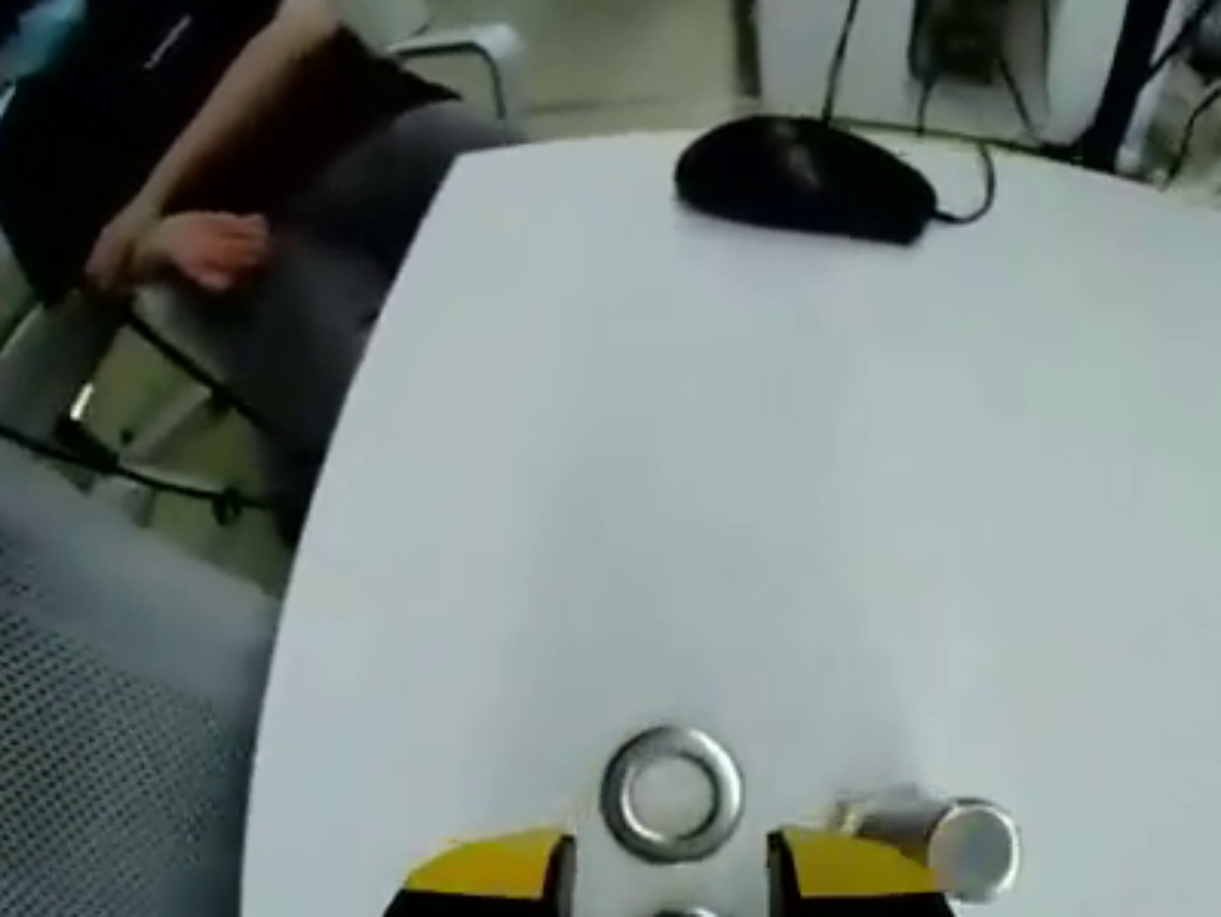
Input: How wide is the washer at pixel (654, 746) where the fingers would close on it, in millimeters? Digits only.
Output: 36
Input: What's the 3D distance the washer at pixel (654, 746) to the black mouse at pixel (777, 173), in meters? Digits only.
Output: 0.231
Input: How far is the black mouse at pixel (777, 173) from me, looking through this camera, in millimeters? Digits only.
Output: 239
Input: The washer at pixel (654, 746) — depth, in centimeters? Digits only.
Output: 16.5
